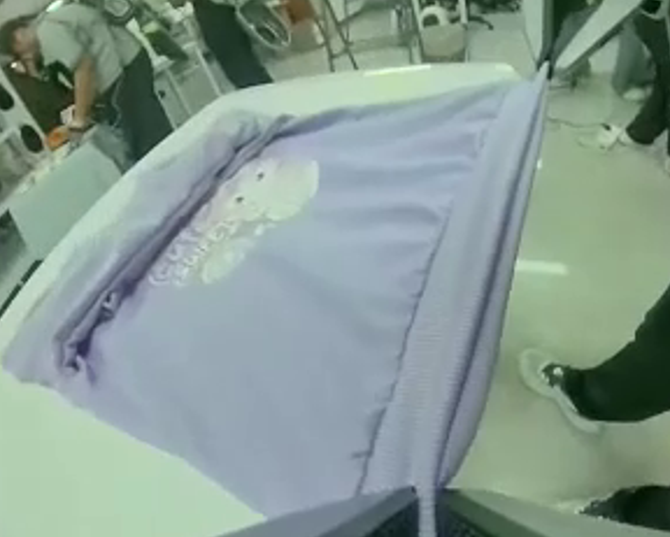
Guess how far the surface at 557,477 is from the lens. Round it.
roughly 66 cm

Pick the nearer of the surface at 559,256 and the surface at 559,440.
the surface at 559,440

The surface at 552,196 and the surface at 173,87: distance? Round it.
roughly 394 cm

